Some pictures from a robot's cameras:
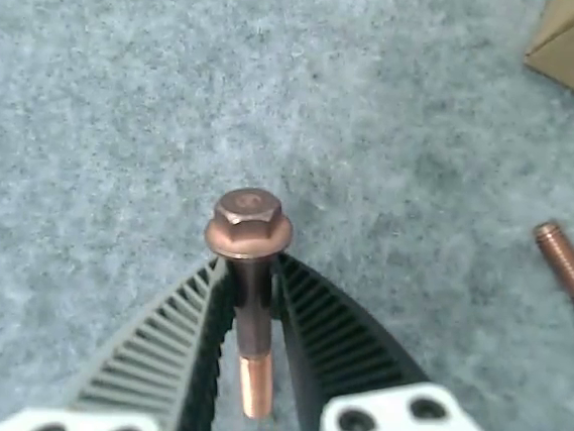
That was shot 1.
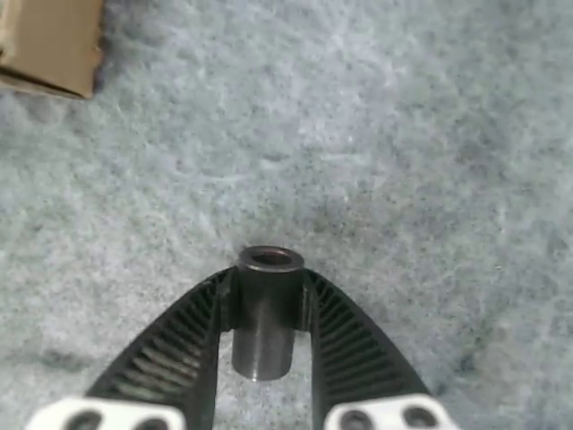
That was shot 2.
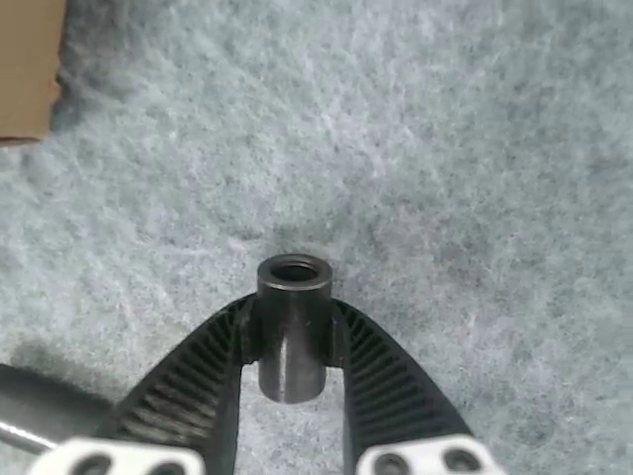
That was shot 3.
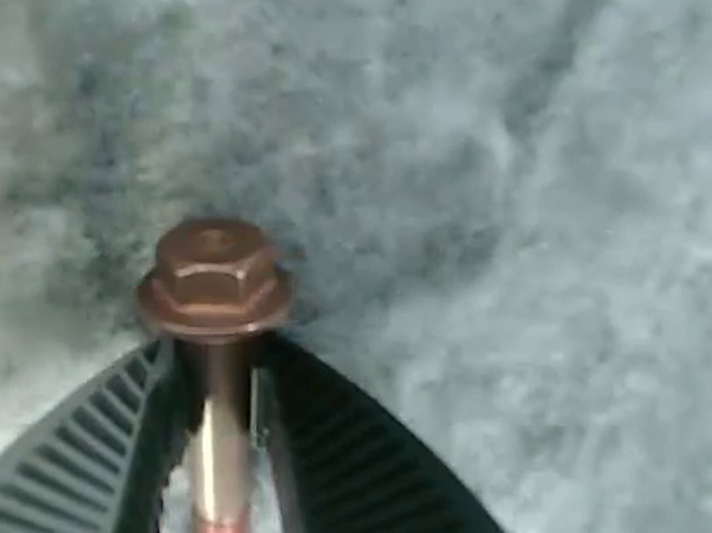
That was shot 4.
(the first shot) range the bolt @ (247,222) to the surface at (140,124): 0.08 m
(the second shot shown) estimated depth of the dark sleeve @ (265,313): 0.11 m
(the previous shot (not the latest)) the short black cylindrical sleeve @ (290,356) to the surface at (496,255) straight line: 0.07 m
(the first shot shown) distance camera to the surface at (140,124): 0.17 m
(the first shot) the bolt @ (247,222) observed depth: 0.11 m
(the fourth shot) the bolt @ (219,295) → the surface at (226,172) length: 0.02 m
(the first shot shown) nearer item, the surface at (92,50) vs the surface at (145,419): the surface at (145,419)
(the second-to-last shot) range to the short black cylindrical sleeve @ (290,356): 0.11 m
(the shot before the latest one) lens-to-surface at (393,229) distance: 0.13 m
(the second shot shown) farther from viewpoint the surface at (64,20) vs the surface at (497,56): the surface at (497,56)
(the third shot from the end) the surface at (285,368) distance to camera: 0.12 m
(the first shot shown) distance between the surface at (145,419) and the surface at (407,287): 0.11 m
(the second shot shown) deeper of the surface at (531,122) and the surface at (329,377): the surface at (531,122)
